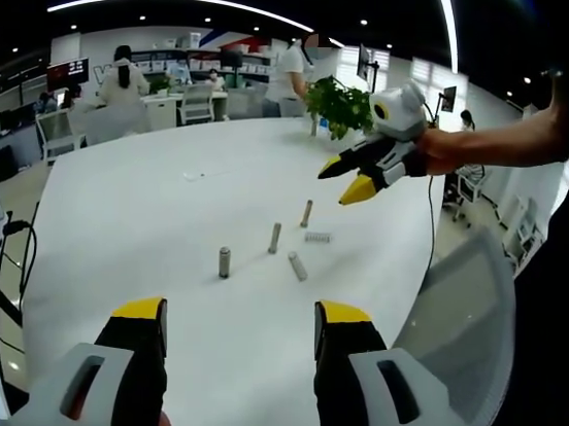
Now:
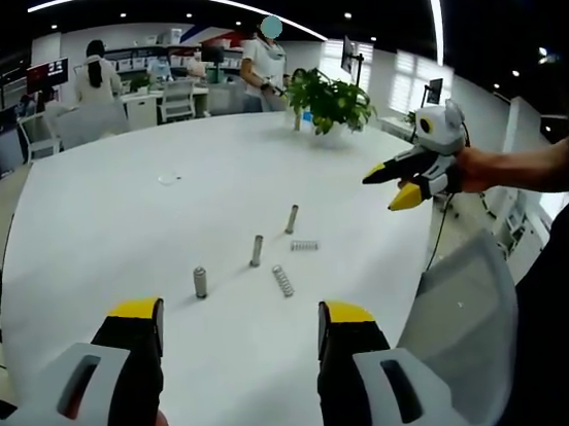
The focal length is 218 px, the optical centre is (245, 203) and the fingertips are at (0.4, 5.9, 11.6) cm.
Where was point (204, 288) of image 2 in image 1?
[227, 268]
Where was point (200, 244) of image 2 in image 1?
[221, 233]
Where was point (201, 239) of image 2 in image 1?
[224, 227]
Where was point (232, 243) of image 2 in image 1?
[252, 231]
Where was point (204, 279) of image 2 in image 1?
[228, 259]
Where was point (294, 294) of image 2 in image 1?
[308, 280]
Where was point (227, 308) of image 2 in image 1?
[247, 289]
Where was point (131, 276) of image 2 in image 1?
[156, 259]
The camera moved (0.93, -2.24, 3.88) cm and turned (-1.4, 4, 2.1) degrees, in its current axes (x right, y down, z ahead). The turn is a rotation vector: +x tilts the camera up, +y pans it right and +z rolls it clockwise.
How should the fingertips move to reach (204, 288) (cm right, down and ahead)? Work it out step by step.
Match in image 1: (227, 268)
Lens distortion: too large to triangulate
Estimated depth ≈ 26.5 cm
Right of the camera ≈ -5.3 cm
Down from the camera ≈ 11.1 cm
From the fingertips = (right, down, depth) - fingertips = (-5.3, 11.1, 26.5) - (0.4, 5.9, 11.6) = (-5.7, 5.2, 14.9) cm
Between the fingers? no
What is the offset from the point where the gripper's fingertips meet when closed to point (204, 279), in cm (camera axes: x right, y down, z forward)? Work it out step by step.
Match in image 1: (228, 259)
Lens distortion: too large to triangulate
Estimated depth ≈ 25.3 cm
Right of the camera ≈ -5.0 cm
Down from the camera ≈ 9.3 cm
From the fingertips = (right, down, depth) - fingertips = (-5.0, 9.3, 25.3) - (0.4, 5.9, 11.6) = (-5.4, 3.4, 13.7) cm
Between the fingers? no
